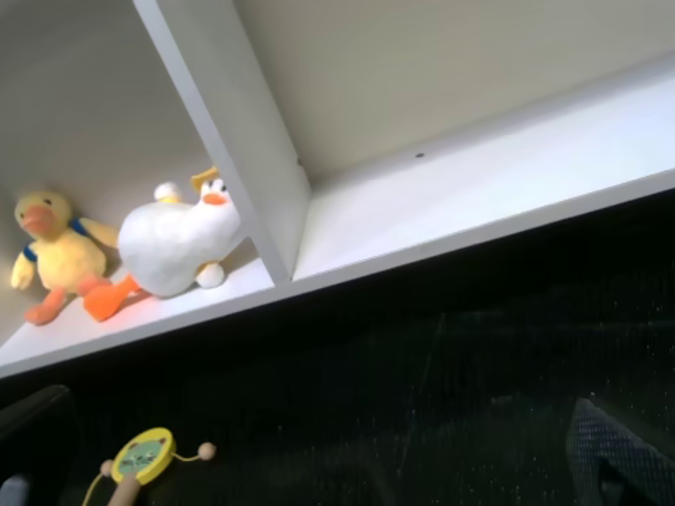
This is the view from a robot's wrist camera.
Input: Reading the scene right to left like a line of text, which comes first, the yellow duck plush located at 63,255 or the white goose plush located at 179,236?
Output: the white goose plush
Input: Approaching the white goose plush located at 179,236 to sweep it apart from the yellow duck plush located at 63,255: come at it from the left or right, in camera terms?
Output: left
